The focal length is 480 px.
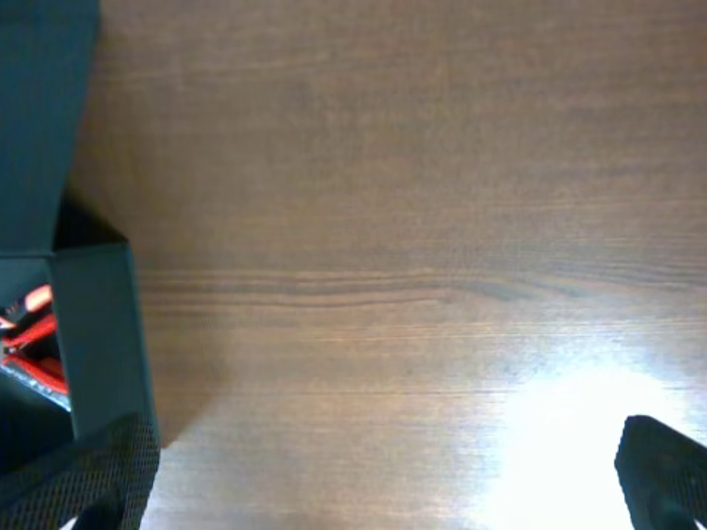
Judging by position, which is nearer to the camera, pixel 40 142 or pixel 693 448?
pixel 693 448

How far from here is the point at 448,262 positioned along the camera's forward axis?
353 mm

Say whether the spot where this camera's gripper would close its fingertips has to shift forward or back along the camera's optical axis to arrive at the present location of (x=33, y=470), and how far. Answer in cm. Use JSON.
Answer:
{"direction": "back", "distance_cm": 2.4}

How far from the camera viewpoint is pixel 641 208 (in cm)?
32.8

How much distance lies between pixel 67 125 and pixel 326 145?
0.566 ft

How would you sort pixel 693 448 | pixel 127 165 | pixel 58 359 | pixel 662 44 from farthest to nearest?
pixel 58 359 > pixel 127 165 > pixel 662 44 > pixel 693 448

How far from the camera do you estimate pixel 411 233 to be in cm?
35.3

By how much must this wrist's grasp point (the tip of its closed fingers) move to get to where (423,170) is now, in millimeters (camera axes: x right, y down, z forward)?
(45, -103, 250)

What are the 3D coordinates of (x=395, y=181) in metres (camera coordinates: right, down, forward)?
(0.031, -0.061, 0.349)

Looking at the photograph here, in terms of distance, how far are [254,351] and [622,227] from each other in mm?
294

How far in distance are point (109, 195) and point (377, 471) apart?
1.001 ft

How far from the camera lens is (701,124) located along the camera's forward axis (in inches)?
12.36

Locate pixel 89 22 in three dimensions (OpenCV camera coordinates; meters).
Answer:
(-0.191, -0.176, 0.357)

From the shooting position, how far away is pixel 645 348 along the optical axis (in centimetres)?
34.4

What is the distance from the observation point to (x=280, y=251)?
0.369 meters

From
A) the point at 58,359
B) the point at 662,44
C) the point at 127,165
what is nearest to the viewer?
the point at 662,44

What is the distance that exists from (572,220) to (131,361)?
0.350 meters

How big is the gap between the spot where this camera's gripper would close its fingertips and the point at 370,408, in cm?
29.7

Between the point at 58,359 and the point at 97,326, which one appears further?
the point at 58,359

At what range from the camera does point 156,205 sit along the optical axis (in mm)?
377

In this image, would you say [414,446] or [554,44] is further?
[414,446]

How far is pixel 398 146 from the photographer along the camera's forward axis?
0.344 m

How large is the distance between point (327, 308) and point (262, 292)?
0.052 m

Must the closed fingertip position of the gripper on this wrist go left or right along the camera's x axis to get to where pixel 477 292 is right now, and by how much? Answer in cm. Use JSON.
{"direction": "right", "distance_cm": 8.7}

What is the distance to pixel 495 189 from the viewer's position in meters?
0.340

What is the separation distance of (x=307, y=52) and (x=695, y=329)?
1.148ft

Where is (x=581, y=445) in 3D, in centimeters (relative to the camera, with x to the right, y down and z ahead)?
(17.9, 14.2, 36.3)
